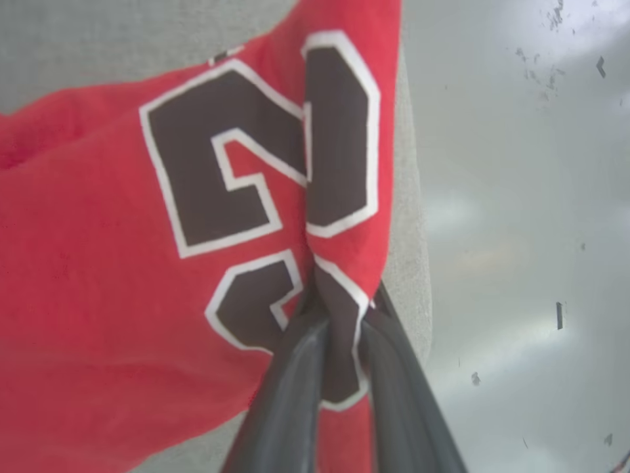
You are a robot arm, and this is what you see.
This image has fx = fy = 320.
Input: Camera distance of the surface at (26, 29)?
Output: 13.0 centimeters.
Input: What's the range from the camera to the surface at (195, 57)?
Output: 15.2 centimeters.
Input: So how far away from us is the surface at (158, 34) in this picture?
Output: 14.7 centimeters.
